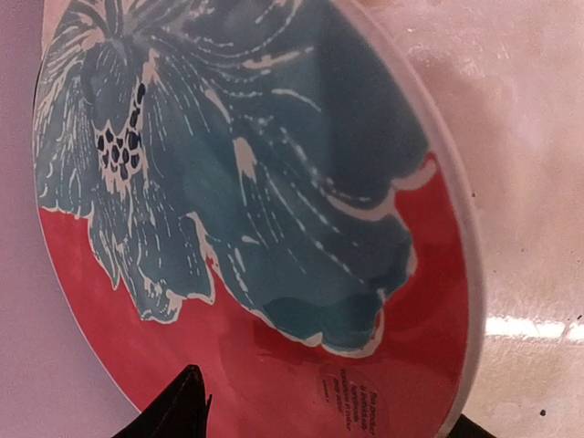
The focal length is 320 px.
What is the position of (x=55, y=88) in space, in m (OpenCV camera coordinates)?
(-0.141, -0.077, 0.144)

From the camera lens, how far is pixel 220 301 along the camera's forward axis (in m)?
0.132

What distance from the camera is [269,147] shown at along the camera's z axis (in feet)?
0.357

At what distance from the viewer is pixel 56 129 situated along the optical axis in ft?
0.490

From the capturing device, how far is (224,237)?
0.125m

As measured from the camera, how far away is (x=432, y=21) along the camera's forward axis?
8.6 centimetres

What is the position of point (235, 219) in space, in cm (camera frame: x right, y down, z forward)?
(-2.2, 0.0, 12.2)

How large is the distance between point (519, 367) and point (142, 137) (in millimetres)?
201

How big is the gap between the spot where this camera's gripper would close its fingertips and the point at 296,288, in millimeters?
34

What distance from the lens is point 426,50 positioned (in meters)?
0.091

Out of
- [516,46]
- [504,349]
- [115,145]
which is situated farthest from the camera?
[115,145]

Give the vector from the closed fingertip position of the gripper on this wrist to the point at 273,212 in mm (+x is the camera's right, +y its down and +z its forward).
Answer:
(-8, -53, 20)

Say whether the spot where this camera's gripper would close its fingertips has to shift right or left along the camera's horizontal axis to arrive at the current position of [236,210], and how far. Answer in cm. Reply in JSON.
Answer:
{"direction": "left", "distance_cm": 2.2}

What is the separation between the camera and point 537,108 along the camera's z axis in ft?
0.266

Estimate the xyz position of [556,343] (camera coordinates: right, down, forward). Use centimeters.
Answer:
(11.6, 5.5, 10.1)

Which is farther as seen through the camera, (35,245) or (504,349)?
(35,245)

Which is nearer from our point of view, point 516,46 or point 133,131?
point 516,46

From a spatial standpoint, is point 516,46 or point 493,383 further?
point 493,383

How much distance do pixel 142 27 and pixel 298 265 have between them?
0.120 metres

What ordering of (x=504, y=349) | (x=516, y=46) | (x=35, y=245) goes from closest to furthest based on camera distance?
(x=516, y=46)
(x=504, y=349)
(x=35, y=245)

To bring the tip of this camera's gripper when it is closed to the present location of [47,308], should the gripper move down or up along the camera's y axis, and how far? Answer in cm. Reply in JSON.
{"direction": "down", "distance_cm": 3.5}

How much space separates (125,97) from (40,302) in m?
0.235

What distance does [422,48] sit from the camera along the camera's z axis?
0.091 meters

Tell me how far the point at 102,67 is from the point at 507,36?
0.175m

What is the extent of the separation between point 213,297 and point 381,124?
9.7 cm

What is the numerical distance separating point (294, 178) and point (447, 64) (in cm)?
6.5

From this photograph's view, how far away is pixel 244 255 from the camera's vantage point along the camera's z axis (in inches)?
4.85
